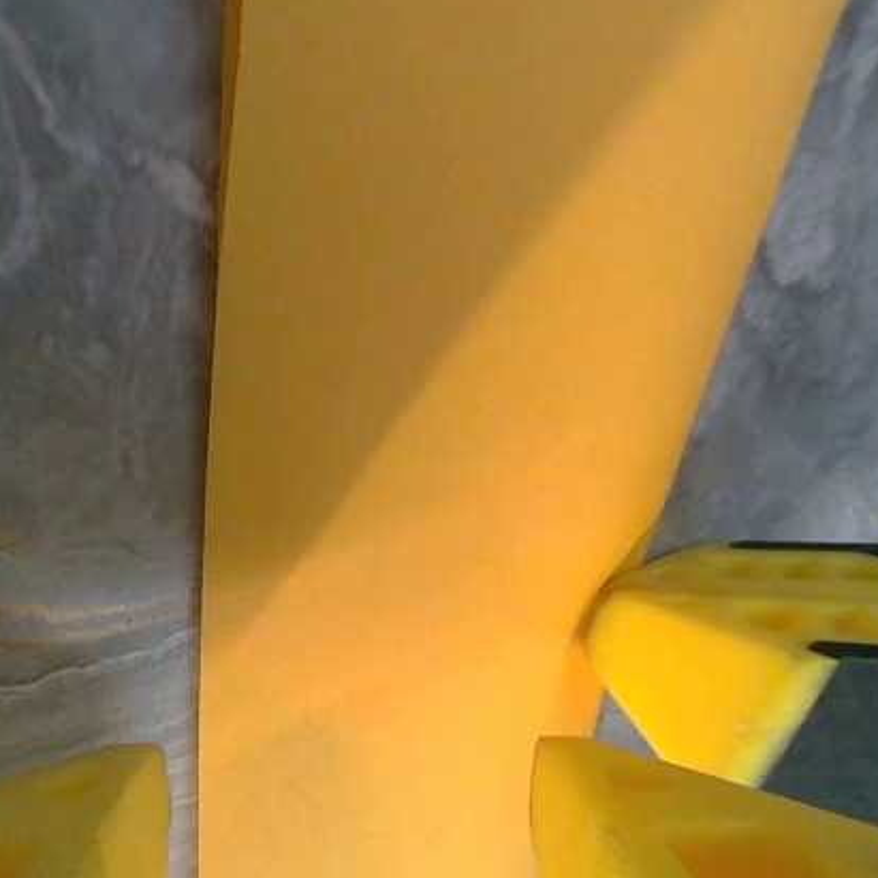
Homework: given the wrist camera view, must the robot's hand move up or down to point directly at the orange-yellow paper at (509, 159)?
up
left/right distance from the fingertips to the orange-yellow paper
(Unit: centimeters) Round it. Write numbers in words.
two centimetres right
how far ahead of the gripper tips is the orange-yellow paper along its axis
(Unit: centimeters) Round it. Write numbers in words.
four centimetres
